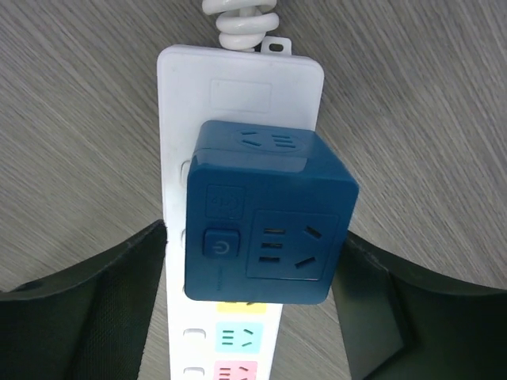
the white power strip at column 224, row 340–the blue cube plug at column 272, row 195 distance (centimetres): 15.9
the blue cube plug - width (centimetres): 5.7
